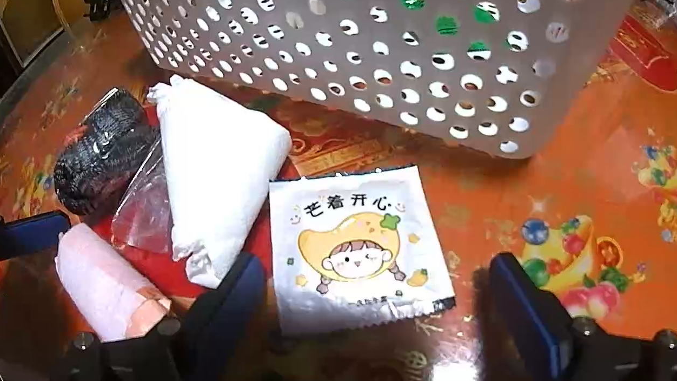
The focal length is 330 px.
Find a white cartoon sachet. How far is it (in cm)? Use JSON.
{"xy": [357, 255], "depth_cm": 12.2}
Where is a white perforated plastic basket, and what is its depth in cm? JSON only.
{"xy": [450, 3], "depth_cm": 9.3}
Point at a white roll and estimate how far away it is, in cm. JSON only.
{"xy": [224, 150], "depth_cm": 12.7}
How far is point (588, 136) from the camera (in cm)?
17.2
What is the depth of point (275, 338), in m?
0.112
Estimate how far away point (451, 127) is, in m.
0.144
